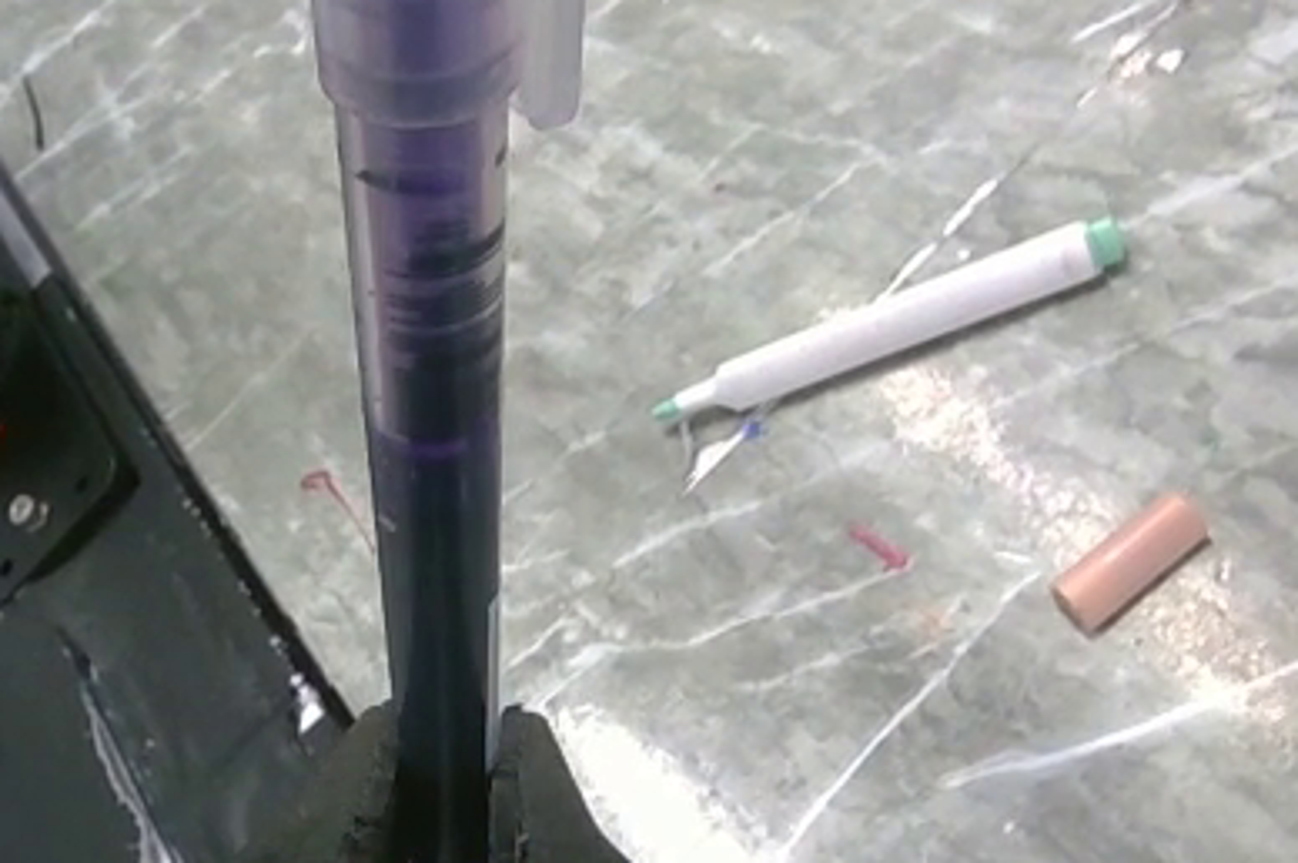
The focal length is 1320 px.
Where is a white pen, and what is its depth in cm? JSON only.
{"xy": [1082, 252], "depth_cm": 28.7}
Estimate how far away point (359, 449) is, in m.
0.390
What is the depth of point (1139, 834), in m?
0.254
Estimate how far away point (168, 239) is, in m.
0.468
